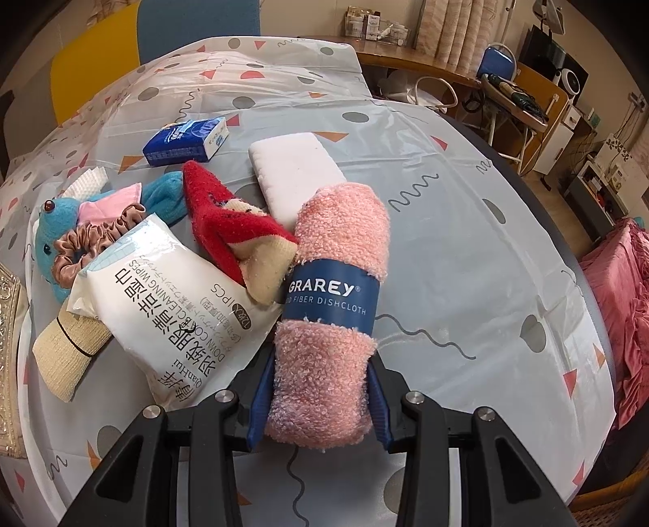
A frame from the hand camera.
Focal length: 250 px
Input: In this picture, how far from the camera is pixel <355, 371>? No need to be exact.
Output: 9 centimeters.
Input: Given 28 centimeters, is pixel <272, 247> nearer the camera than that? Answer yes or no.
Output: Yes.
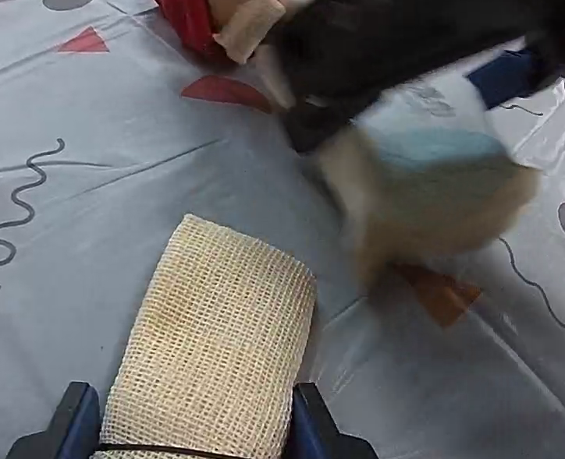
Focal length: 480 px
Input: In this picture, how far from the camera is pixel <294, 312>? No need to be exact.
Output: 13 centimeters.
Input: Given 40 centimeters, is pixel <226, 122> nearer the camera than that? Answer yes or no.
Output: Yes.
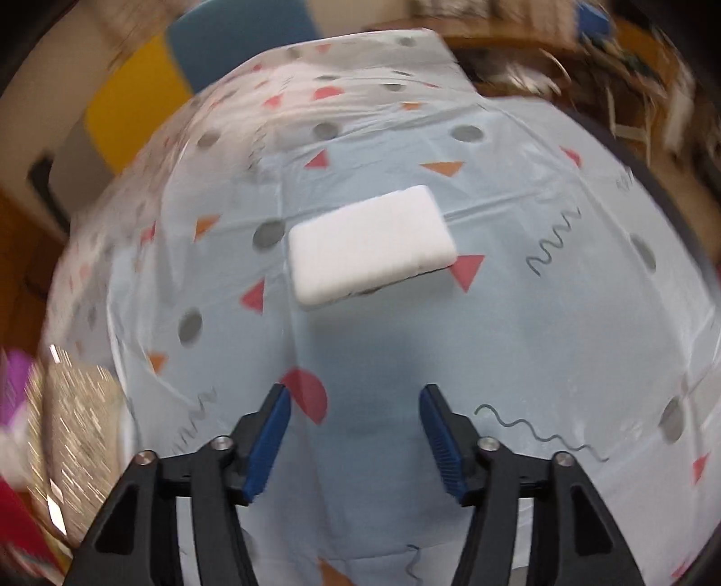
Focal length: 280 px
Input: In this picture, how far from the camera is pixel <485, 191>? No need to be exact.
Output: 17 centimeters.
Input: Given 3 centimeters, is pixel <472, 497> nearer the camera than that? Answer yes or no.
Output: No.
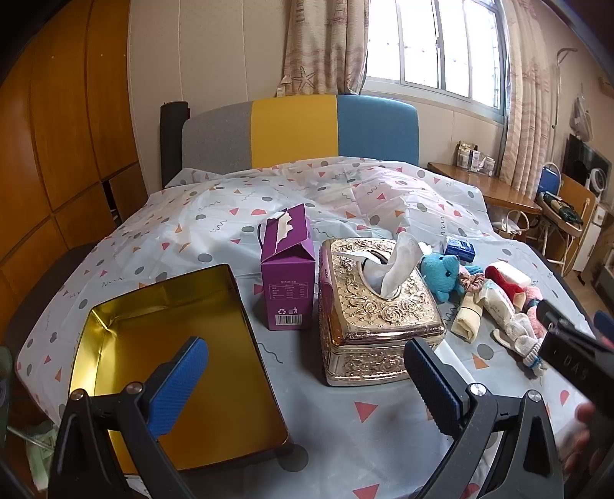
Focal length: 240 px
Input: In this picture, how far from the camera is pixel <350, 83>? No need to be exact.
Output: 84 centimeters.
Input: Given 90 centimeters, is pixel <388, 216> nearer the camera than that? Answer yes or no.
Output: Yes.
